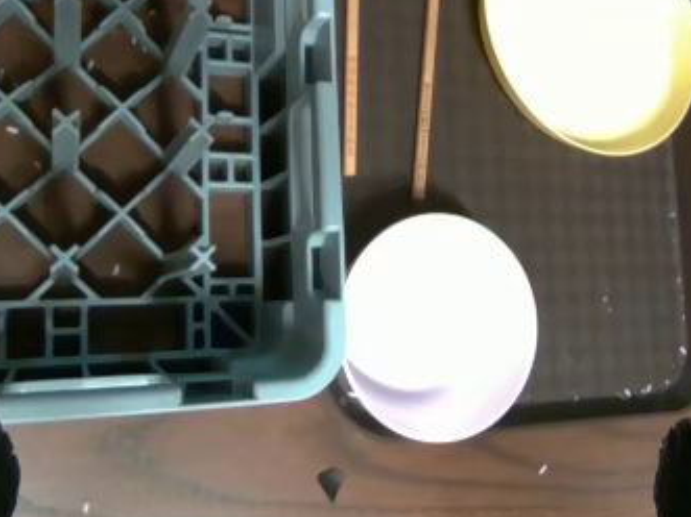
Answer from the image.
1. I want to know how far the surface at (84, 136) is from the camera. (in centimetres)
The depth is 33.6 cm.
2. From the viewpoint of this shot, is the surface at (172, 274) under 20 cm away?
no
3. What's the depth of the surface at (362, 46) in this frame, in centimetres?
The surface at (362, 46) sits about 40.7 cm away.
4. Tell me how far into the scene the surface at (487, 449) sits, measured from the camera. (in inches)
I'd say 16.8 in.
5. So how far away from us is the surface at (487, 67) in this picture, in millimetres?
The depth is 441 mm.
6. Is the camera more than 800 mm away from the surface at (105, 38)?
no
